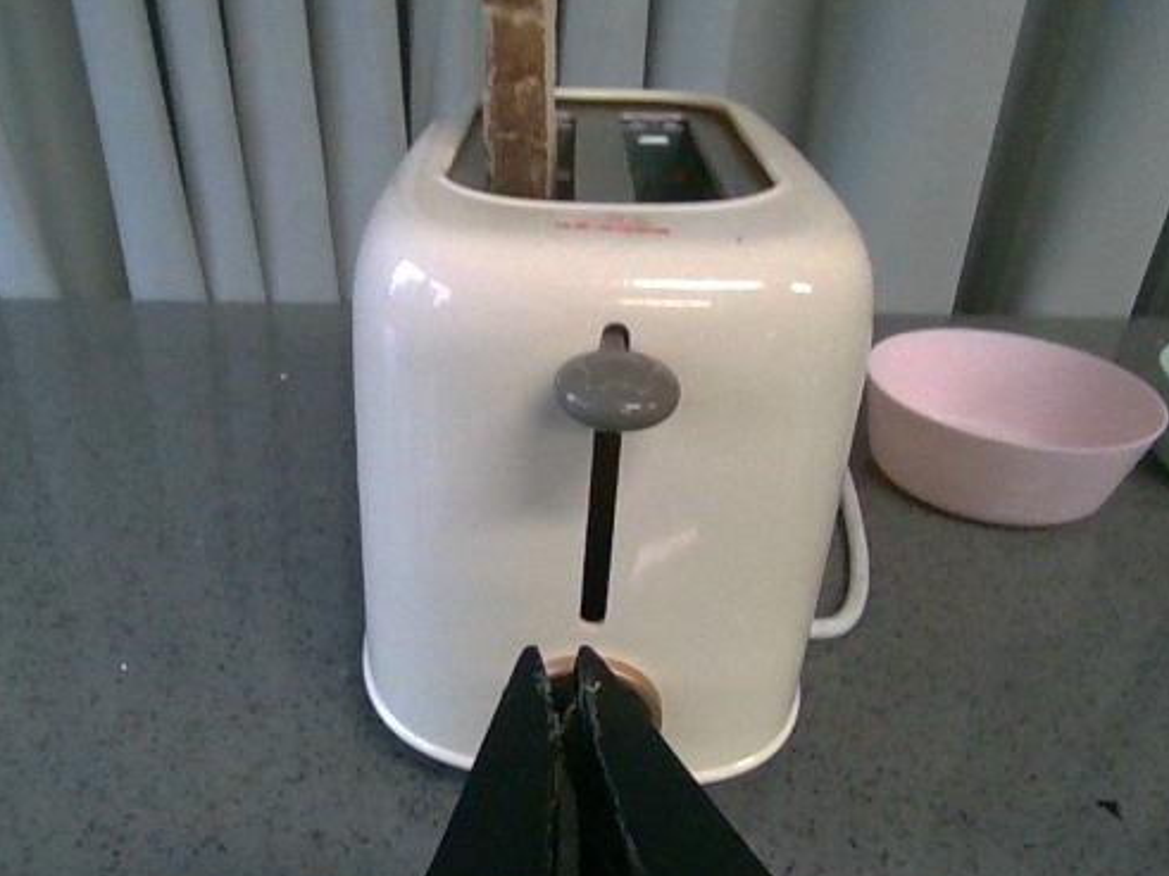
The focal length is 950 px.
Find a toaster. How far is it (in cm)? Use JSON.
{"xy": [608, 377], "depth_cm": 17.9}
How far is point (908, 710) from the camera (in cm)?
30.0
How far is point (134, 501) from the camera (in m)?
0.416
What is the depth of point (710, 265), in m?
0.200
